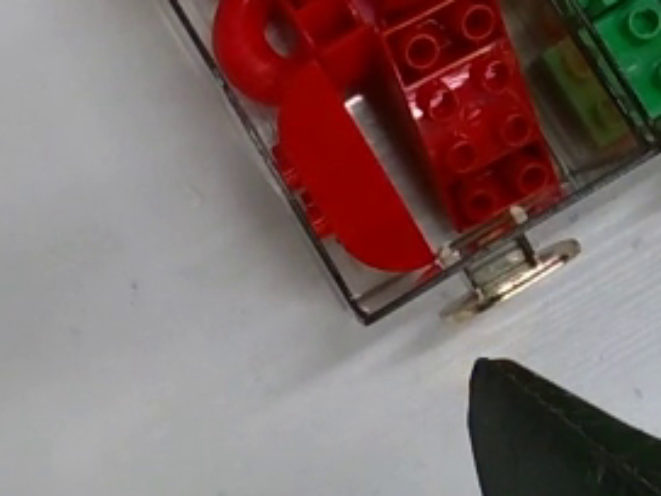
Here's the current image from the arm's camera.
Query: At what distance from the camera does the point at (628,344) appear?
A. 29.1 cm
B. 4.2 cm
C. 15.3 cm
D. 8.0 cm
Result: A
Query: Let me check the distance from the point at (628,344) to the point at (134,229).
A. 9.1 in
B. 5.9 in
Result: B
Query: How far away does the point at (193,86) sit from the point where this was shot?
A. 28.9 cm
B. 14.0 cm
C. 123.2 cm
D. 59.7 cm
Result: A
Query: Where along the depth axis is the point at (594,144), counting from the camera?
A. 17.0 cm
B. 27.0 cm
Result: B
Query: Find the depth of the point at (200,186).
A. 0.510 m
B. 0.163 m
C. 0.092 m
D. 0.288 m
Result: D
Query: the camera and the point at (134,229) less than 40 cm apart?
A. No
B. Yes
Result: B
